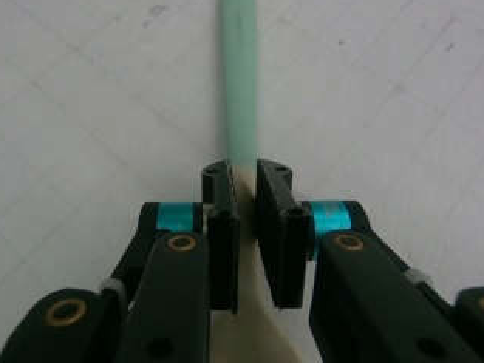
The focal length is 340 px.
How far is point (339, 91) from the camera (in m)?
0.14
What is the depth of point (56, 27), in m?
0.16
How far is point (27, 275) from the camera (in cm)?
11.2
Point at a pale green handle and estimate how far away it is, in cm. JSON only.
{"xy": [240, 68], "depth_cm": 14.1}
